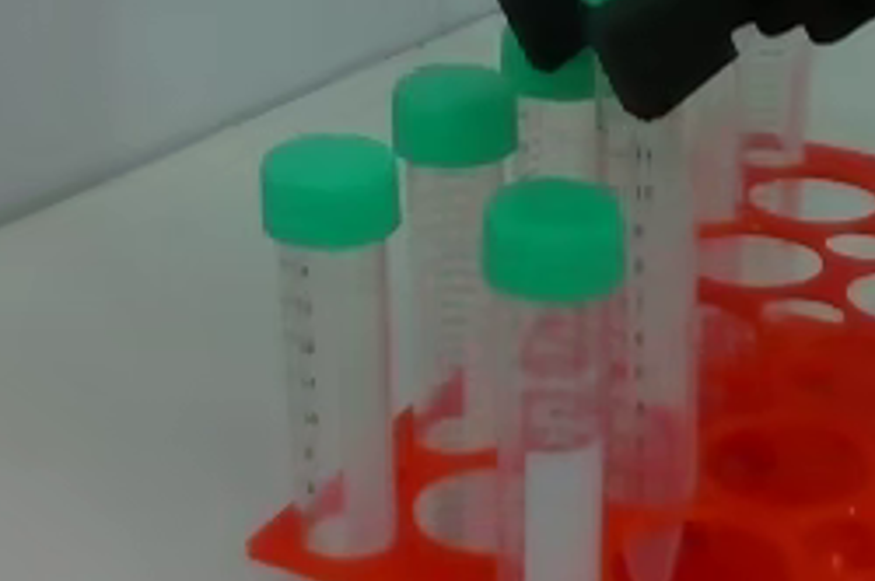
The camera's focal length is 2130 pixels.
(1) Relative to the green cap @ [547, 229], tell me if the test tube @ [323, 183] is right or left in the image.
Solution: Left.
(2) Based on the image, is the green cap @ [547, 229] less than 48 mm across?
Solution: Yes.
